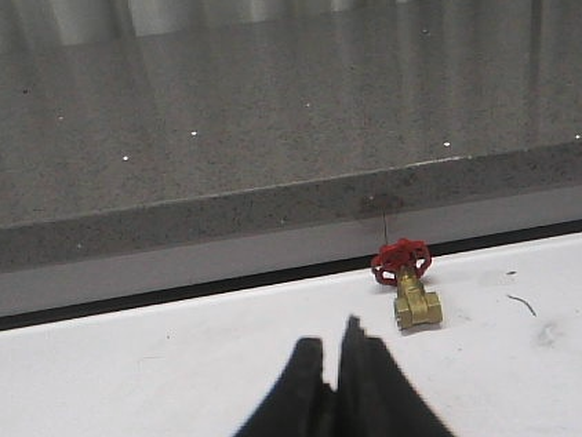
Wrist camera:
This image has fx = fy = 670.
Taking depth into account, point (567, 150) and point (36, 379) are 47.2 cm apart.
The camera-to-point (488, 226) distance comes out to 61.0 cm.
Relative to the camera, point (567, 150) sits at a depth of 57.2 cm.
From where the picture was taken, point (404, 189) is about 57.9 cm away.
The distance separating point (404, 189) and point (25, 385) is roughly 34.0 cm.
